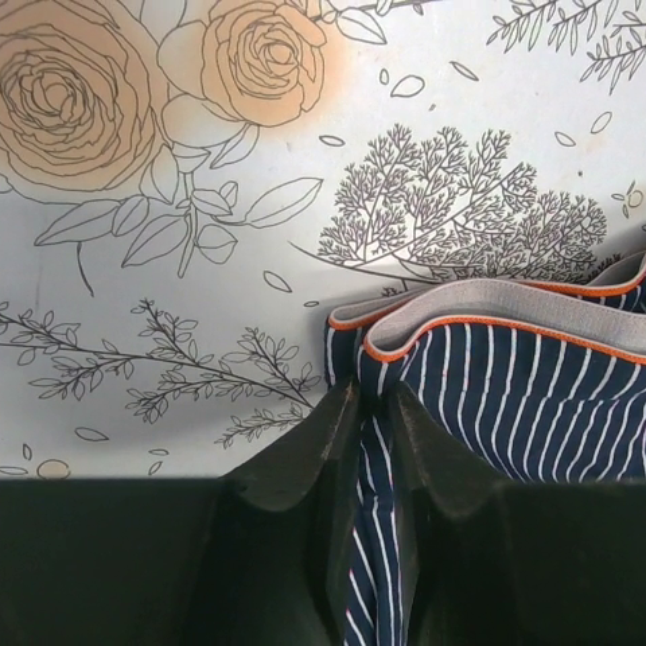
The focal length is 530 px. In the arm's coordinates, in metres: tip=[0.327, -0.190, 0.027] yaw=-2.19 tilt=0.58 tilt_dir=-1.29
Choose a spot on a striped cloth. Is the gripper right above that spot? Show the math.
Striped cloth: pixel (623, 376)
Where the gripper would land: (373, 391)
Gap right in the image ~ 0.076 m
Gap up in the image ~ -0.001 m
Image right, in the arm's axes = (cos(yaw), sin(yaw)) = (cos(-2.19), sin(-2.19)) = (-0.580, -0.814)
Image up, in the arm's axes = (-sin(yaw), cos(yaw)) = (0.814, -0.580)
Move = gap right * image right + gap up * image up = 0.076 * (-0.580, -0.814) + (-0.001) * (0.814, -0.580) = (-0.045, -0.061) m
Goal = tip + move = (0.327, -0.190) + (-0.045, -0.061) = (0.282, -0.251) m
Length of the move = sqrt((-0.045)**2 + (-0.061)**2) = 0.076 m
Lined up (within 0.02 m)? 0.076 >= 0.02, so no
